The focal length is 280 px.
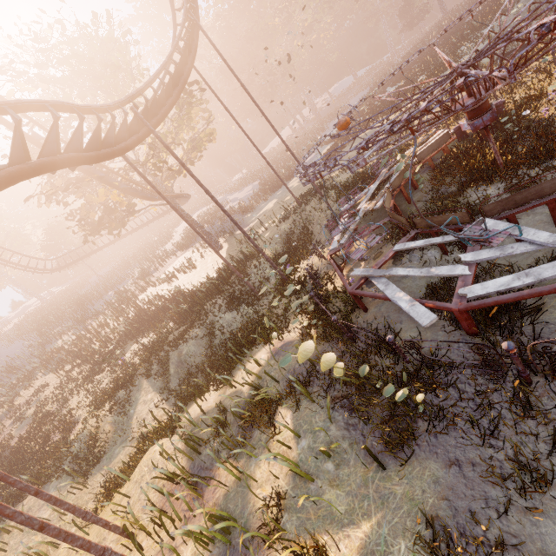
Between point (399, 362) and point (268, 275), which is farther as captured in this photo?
point (268, 275)

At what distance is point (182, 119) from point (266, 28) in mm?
44864

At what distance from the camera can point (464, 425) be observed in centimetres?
456

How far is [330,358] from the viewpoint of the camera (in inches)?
216

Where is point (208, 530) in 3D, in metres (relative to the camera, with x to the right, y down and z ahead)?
(-1.44, 5.21, 5.74)

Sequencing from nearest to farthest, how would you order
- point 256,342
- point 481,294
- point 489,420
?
1. point 489,420
2. point 481,294
3. point 256,342

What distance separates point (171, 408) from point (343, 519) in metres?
10.3

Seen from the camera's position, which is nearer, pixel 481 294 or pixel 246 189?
pixel 481 294

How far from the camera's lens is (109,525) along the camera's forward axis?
23.9 ft

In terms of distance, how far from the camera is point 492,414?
14.7ft

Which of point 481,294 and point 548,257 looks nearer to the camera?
point 481,294

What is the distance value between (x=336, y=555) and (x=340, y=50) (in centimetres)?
9853

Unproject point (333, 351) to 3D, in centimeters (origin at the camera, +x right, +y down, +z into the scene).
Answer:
(156, 208, 787)

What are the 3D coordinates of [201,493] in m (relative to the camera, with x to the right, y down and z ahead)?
(-2.10, 5.90, 7.60)

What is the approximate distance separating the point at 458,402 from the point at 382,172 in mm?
10953

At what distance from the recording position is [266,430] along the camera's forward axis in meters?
7.66

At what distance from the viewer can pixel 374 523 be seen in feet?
14.7

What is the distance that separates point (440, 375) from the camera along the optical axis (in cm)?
546

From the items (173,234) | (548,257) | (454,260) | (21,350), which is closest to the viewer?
(548,257)

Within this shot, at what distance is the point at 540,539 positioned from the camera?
3.31 meters

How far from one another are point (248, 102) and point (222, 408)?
203 ft

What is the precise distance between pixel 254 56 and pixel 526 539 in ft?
217

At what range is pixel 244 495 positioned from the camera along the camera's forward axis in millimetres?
6605
